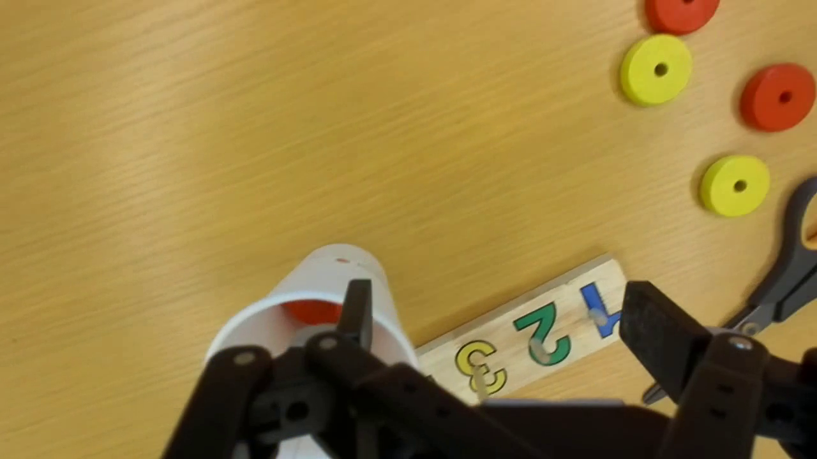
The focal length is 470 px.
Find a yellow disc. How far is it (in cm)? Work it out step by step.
Position in the image: (656, 65)
Endpoints: (620, 70), (691, 70)
Apparent size = 691 - 620 = 71 px
True size ≈ 3.8 cm
Depth = focal length · true size / apparent size = 470 · 3.8 / 71 = 25.2 cm
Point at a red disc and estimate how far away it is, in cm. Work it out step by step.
Position in the image: (779, 93)
Endpoints: (778, 64), (778, 131)
Apparent size = 131 - 64 = 67 px
True size ≈ 3.7 cm
Depth = focal length · true size / apparent size = 470 · 3.7 / 67 = 26.0 cm
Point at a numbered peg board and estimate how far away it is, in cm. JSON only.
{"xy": [546, 319], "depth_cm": 29.7}
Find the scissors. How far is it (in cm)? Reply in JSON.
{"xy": [784, 292], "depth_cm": 29.9}
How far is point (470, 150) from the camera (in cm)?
27.4
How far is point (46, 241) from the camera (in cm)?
28.2
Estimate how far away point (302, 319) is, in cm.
28.7
